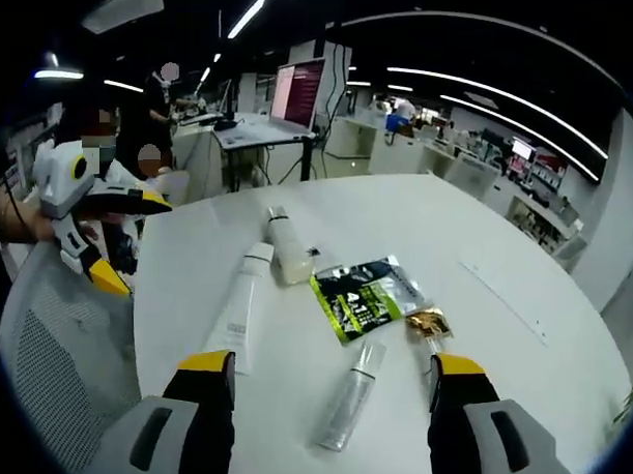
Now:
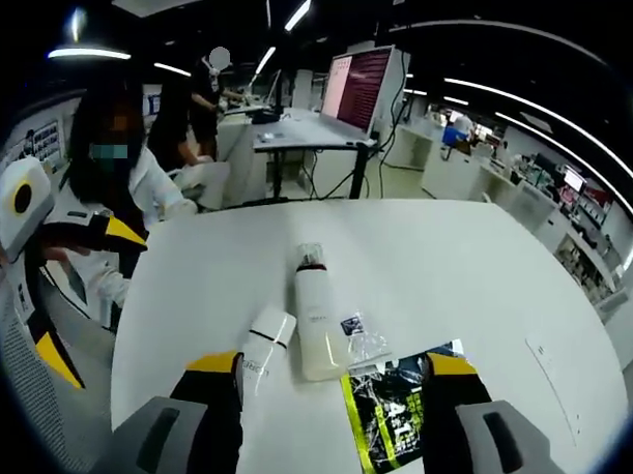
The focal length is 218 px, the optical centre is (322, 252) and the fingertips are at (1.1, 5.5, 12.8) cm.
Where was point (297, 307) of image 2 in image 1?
[274, 241]
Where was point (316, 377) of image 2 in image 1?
[293, 279]
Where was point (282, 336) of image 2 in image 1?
[267, 255]
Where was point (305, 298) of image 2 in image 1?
[279, 234]
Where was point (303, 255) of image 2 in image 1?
[271, 213]
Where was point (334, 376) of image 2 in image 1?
[305, 278]
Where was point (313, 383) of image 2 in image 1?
[291, 285]
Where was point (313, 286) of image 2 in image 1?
[283, 227]
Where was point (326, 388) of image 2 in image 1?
[301, 288]
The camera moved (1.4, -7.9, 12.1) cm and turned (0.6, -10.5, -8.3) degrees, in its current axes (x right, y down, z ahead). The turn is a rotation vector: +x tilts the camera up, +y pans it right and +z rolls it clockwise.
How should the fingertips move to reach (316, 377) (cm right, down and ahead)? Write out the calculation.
Match in image 1: (293, 279)
Lens distortion: too large to triangulate
Depth: about 17.9 cm
Right of the camera: about -0.6 cm
Down from the camera: about 11.6 cm
From the fingertips = (right, down, depth) - fingertips = (-0.6, 11.6, 17.9) - (1.1, 5.5, 12.8) = (-1.7, 6.1, 5.1) cm
Between the fingers? no
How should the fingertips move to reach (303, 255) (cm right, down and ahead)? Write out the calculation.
Match in image 1: (271, 213)
Lens distortion: small
Without the rotation = (271, 213) rotated by (-0.6, 10.5, 8.3) degrees = (318, 212)
Shift in y = 212 - 255 = -43 px
Pixels from centre = 212 - 252 = -40 px
Depth = (focal length * move down - pixels from centre * move ahead) / shift = (218 * (-7.9) - (-40) * 12.1) / (-43) = (-1722.2 - (-484)) / (-43) = -1238.2 / (-43) = 28.8 cm
Right of the camera = (x - centre x) * depth / focal length = (303 - 322) * 28.8 / 218 = -2.5 cm
Down from the camera = (y - centre y) * depth / focal length = (255 - 252) * 28.8 / 218 = 0.4 cm
From the fingertips = (right, down, depth) - fingertips = (-2.5, 0.4, 28.8) - (1.1, 5.5, 12.8) = (-3.6, -5.1, 16.0) cm
Between the fingers? no
